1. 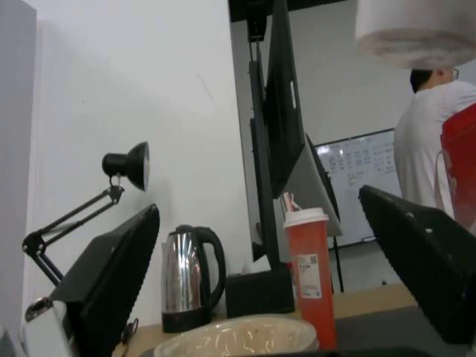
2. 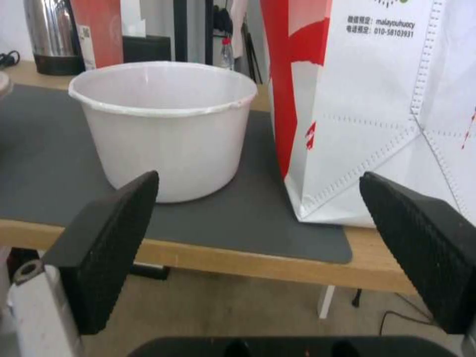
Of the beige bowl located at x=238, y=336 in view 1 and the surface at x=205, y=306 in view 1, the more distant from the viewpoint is the surface at x=205, y=306 in view 1.
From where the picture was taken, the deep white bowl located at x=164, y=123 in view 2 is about 26.4 centimeters away.
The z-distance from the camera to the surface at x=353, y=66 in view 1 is 304.0 centimeters.
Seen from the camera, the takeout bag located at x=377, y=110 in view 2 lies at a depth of 27.1 centimeters.
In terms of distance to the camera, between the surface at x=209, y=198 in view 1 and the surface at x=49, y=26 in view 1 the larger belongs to the surface at x=49, y=26 in view 1.
